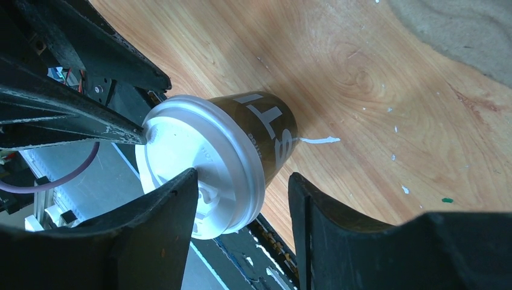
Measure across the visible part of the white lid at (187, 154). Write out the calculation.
Physical span ≈ 8.4 cm
Opposite edges: (146, 116), (255, 217)
Apparent span = √((255 - 146)² + (217 - 116)²) = 149 px
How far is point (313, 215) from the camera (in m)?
0.09
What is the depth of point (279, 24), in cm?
19.2
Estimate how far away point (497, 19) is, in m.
0.13
